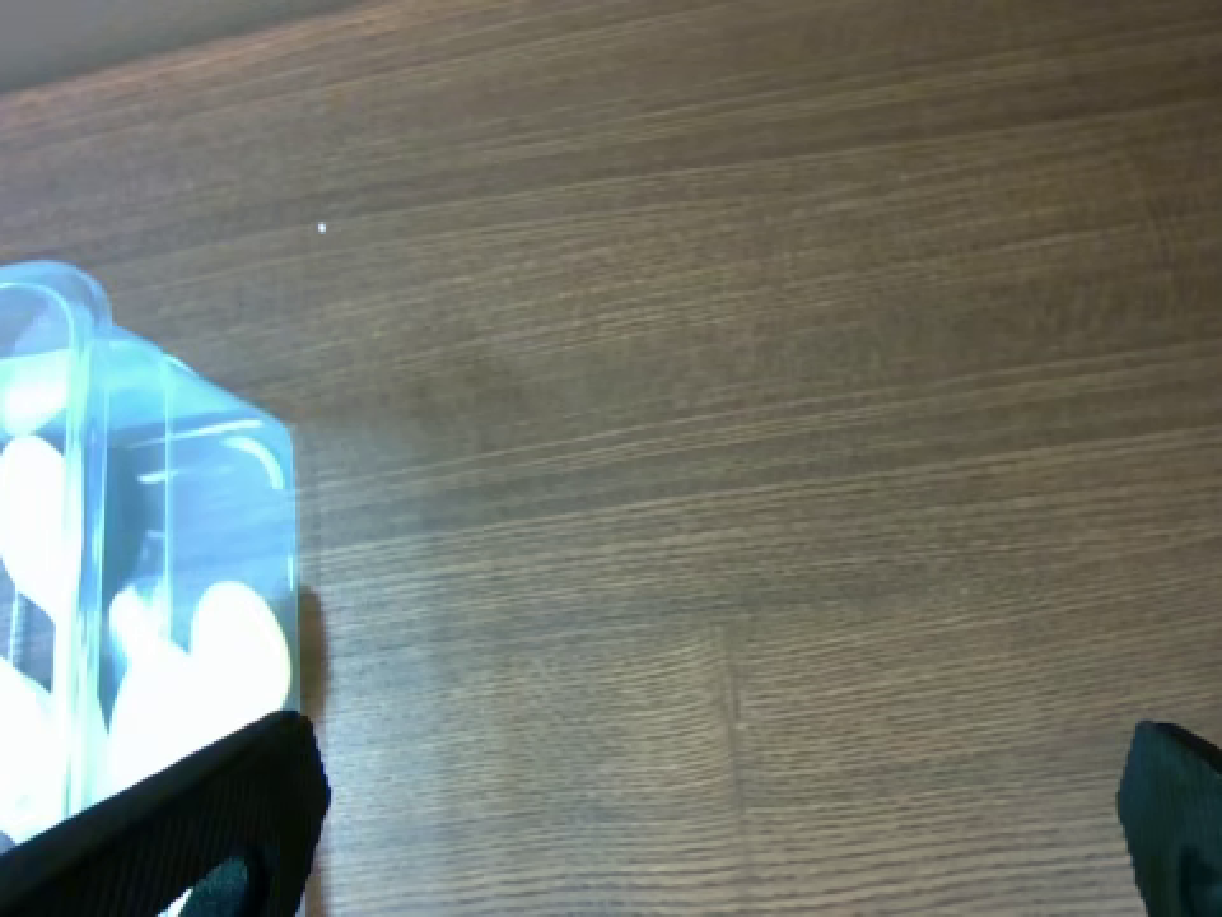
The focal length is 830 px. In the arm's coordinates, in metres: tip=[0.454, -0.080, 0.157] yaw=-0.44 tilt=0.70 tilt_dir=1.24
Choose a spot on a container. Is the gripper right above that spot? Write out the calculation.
Container: at (103, 472)
Going straight down, the gripper lands at: (772, 710)
Error right in the picture ≈ -0.237 m
Error up in the picture ≈ 0.078 m
Picture right, in the arm's axes = (cos(yaw), sin(yaw)) = (cos(-0.44), sin(-0.44)) = (0.905, -0.426)
Picture up, in the arm's axes = (-sin(yaw), cos(yaw)) = (0.426, 0.905)
Move = error right × picture right + error up × picture up = -0.237 × (0.905, -0.426) + 0.078 × (0.426, 0.905) = (-0.181, 0.172) m
Goal = tip + move = (0.454, -0.080) + (-0.181, 0.172) = (0.273, 0.092) m
Length of the move = √((-0.181)² + 0.172²) = 0.250 m
Lined up (within 0.02 m)? 0.250 ≥ 0.02, so no
